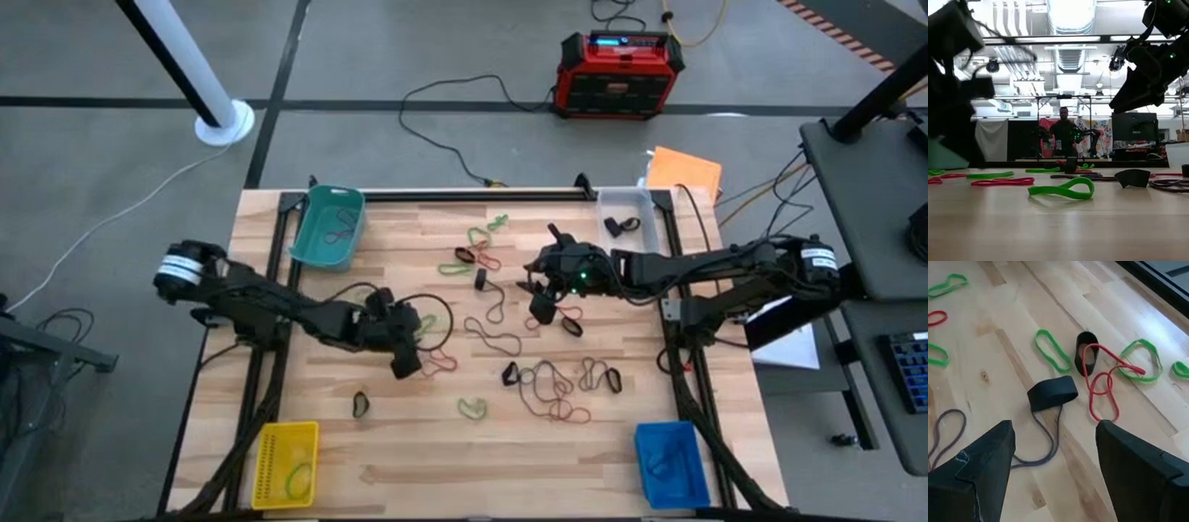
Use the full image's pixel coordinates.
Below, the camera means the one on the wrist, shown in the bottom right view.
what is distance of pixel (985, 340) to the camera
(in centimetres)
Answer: 31.0 centimetres
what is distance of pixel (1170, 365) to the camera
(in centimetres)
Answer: 29.4 centimetres
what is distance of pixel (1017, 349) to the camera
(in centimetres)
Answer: 30.3 centimetres
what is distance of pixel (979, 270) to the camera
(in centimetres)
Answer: 40.3 centimetres
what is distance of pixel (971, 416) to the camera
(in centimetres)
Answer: 24.8 centimetres
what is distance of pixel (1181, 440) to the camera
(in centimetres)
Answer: 24.2 centimetres
